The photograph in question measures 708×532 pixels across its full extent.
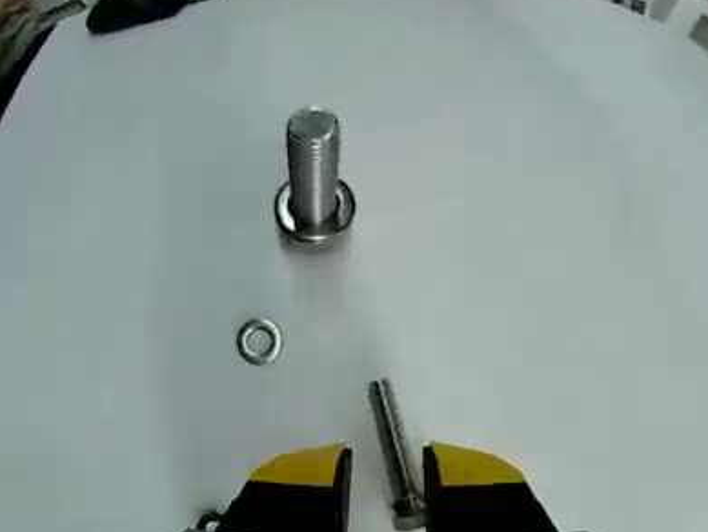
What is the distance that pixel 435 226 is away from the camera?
0.615 feet

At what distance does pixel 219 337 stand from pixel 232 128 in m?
0.125

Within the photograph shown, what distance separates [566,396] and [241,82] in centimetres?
26.6

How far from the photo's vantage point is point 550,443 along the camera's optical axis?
0.142 metres

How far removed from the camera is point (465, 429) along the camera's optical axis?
14.5 centimetres

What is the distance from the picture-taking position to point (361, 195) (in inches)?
7.58

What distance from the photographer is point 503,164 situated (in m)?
0.212

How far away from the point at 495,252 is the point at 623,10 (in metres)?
0.655

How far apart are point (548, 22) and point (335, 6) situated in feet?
0.794

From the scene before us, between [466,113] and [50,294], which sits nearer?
[50,294]

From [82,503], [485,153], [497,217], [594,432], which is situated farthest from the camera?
[485,153]

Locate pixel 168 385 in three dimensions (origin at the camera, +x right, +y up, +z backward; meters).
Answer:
(-0.079, -0.050, -0.143)

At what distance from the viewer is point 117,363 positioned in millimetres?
145

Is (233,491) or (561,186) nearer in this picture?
(233,491)

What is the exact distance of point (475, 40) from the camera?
28.1 centimetres

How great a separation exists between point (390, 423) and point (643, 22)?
2.506ft

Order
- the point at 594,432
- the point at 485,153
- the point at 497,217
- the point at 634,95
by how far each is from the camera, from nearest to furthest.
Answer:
the point at 594,432 → the point at 497,217 → the point at 485,153 → the point at 634,95

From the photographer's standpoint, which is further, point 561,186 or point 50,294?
point 561,186

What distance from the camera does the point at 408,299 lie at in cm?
16.9

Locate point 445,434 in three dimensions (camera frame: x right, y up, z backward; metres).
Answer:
(0.037, -0.069, -0.143)

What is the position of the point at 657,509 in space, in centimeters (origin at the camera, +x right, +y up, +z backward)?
(15.9, -12.9, -12.3)

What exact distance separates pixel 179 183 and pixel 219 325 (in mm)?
85

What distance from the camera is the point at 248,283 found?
0.548ft
